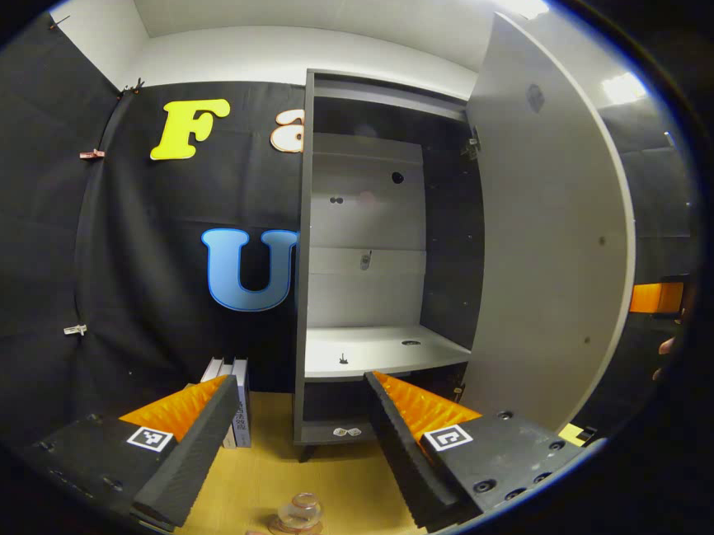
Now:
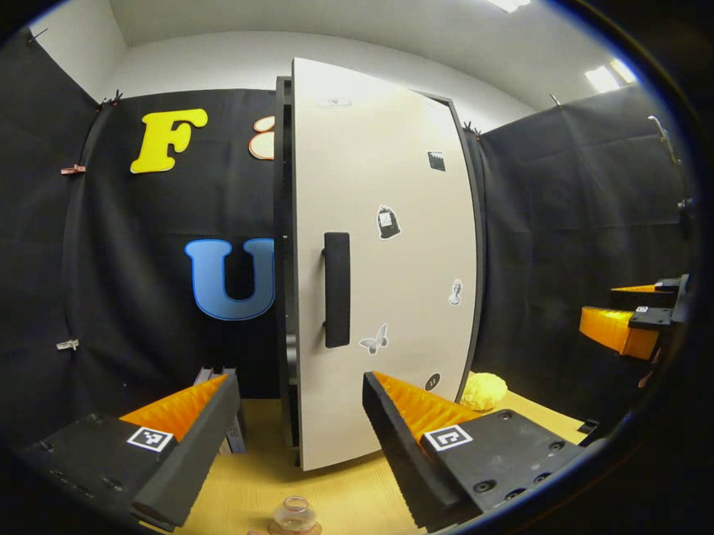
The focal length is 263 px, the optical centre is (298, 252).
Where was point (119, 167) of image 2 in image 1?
[138, 154]
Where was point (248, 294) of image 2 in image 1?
[263, 286]
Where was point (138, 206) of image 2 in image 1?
[157, 193]
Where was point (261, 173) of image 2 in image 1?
[282, 165]
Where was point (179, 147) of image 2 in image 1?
[200, 136]
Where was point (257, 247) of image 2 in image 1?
[275, 239]
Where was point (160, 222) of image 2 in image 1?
[178, 210]
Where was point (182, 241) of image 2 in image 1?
[199, 230]
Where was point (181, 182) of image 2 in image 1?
[201, 171]
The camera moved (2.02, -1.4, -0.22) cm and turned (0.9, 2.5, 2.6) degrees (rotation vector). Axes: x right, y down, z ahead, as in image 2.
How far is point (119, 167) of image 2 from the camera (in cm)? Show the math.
Match in image 1: (138, 154)
Lens distortion: too large to triangulate
Depth by eye ≈ 76.6 cm
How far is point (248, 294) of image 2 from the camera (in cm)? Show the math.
Match in image 1: (263, 286)
Lens distortion: too large to triangulate
Depth by eye ≈ 80.5 cm
